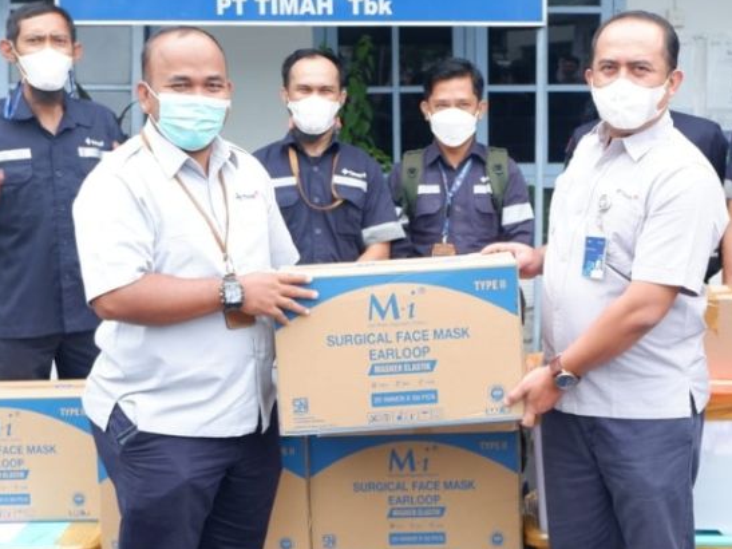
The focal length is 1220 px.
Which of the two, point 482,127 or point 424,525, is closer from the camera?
point 424,525

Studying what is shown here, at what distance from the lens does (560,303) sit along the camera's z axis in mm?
2716

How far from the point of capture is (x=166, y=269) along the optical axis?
2.57 meters

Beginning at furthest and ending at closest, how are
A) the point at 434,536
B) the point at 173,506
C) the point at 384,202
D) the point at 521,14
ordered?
1. the point at 521,14
2. the point at 384,202
3. the point at 434,536
4. the point at 173,506

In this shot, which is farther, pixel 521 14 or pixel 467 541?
pixel 521 14

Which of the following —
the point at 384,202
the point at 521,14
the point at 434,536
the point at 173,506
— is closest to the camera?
the point at 173,506

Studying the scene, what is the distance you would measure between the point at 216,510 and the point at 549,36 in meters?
3.21

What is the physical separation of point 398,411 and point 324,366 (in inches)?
7.2

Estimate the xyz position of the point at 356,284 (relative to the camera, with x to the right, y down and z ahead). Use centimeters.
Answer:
(-2, 2, 259)

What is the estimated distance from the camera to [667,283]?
248 cm

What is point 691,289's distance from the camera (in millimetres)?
2521

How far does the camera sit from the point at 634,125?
2590 millimetres

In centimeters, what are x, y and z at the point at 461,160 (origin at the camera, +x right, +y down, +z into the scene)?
(31, -37, 393)

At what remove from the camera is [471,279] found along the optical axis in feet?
8.44

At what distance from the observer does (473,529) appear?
9.86ft

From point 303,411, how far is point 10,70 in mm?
3357

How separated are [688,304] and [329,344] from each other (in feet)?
2.58

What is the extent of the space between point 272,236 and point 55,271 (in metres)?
1.02

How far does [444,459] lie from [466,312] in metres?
0.55

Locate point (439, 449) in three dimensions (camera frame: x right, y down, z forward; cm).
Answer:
(18, 43, 297)

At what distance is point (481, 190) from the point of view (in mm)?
3895

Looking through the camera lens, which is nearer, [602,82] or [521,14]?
[602,82]

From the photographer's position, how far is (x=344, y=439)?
301 centimetres
